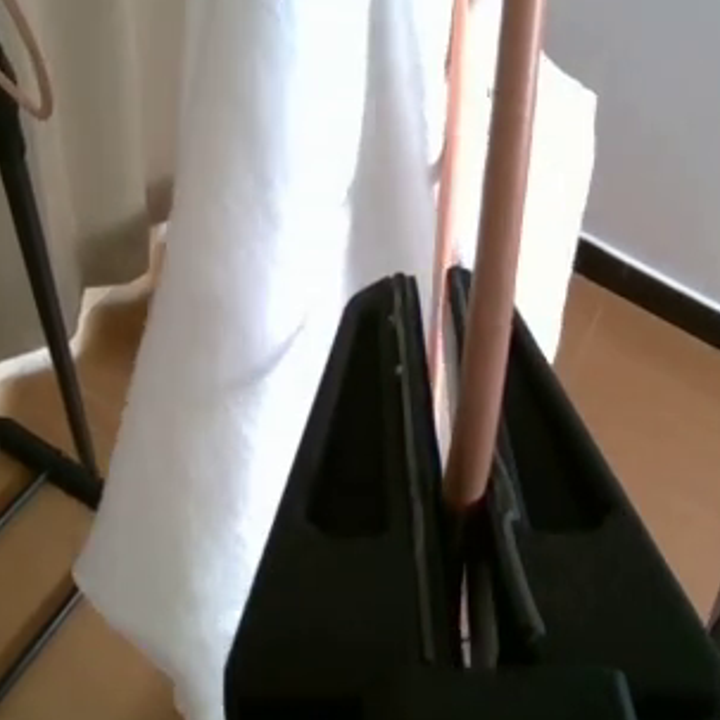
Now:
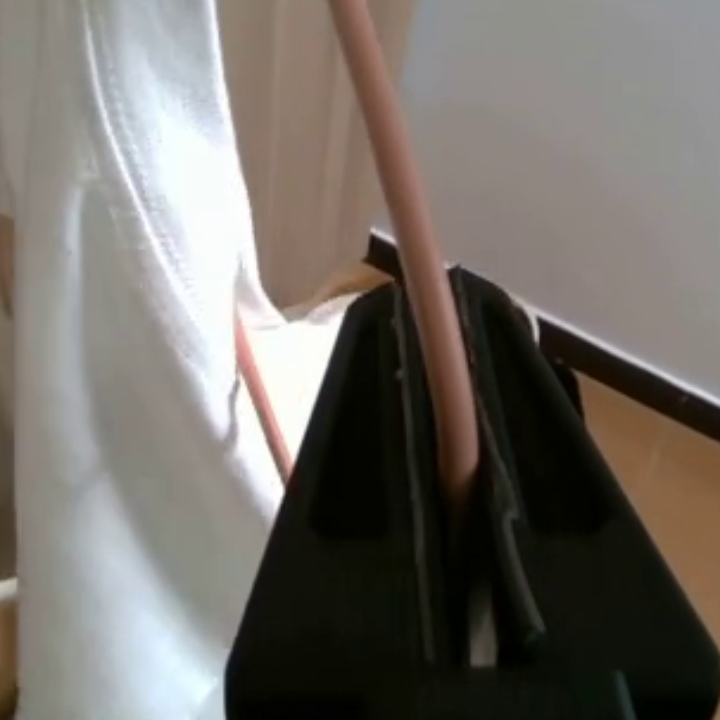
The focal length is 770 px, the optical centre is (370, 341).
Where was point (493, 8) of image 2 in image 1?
out of view
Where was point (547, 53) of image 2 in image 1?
out of view
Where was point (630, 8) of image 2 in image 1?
out of view
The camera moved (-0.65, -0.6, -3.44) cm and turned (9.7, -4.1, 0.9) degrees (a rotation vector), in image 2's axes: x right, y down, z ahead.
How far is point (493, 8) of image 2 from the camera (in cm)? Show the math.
Match in image 1: out of view, so can't triangulate
Estimated depth ≈ 137.3 cm
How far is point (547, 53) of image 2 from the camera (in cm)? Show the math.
Match in image 1: out of view, so can't triangulate
Estimated depth ≈ 139.4 cm
